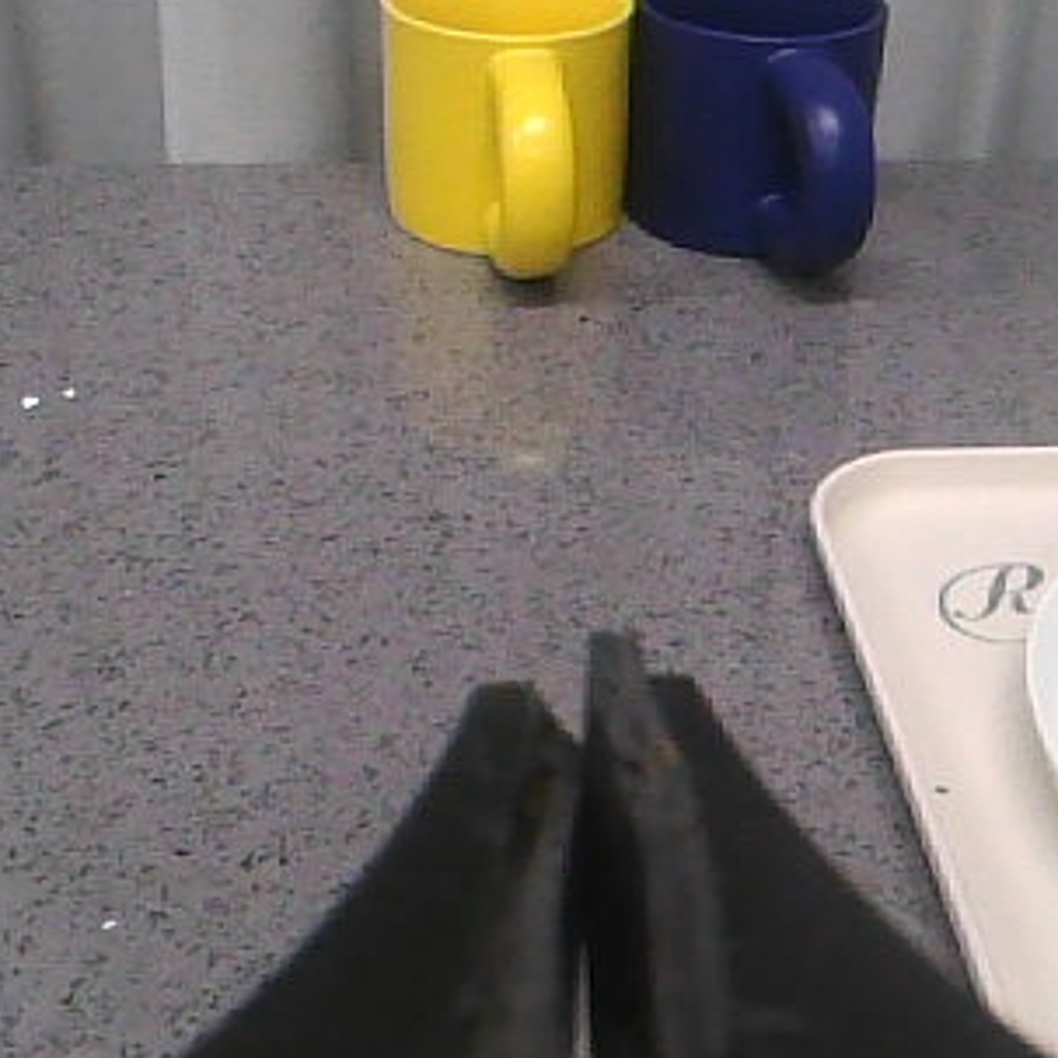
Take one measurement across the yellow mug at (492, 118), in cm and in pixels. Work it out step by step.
Physical size ≈ 8.4 cm
Edge pixels: (385, 118), (626, 118)
Size in the image = 626 - 385 = 241 px
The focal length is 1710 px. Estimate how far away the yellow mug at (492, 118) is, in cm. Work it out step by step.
Distance from the camera = focal length × physical size / size in the image = 1710 × 8.4 / 241 = 59.6 cm
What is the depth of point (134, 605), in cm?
42.3
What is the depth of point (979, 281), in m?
0.593
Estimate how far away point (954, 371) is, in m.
0.538
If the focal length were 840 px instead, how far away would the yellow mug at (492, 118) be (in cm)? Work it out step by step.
Distance from the camera = focal length × physical size / size in the image = 840 × 8.4 / 241 = 29.3 cm
